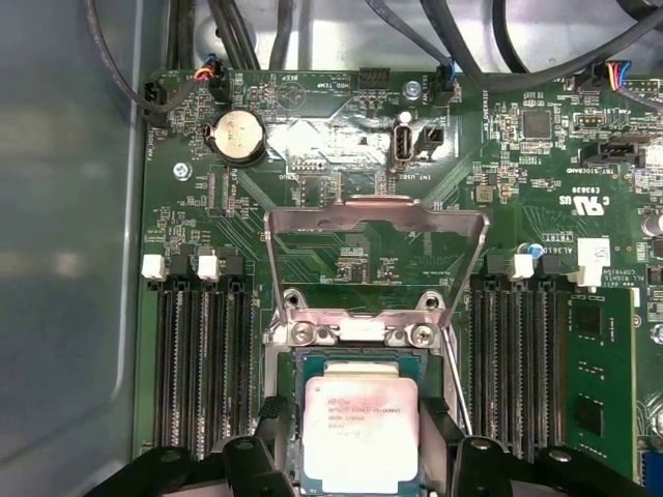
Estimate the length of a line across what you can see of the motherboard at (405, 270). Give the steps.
Real span ≈ 12.9 cm
Edges: (399, 390), (415, 72)
Apparent span = √((415 - 399)² + (390 - 72)²) = 318 px
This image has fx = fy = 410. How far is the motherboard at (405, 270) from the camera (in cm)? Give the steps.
Distance = focal length · real span / apparent span = 410 · 12.9 / 318 = 16.6 cm
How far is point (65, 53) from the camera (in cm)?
12.3
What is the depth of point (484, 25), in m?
0.185
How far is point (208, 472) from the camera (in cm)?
10.2
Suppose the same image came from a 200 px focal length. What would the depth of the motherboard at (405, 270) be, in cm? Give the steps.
Distance = focal length · real span / apparent span = 200 · 12.9 / 318 = 8.1 cm
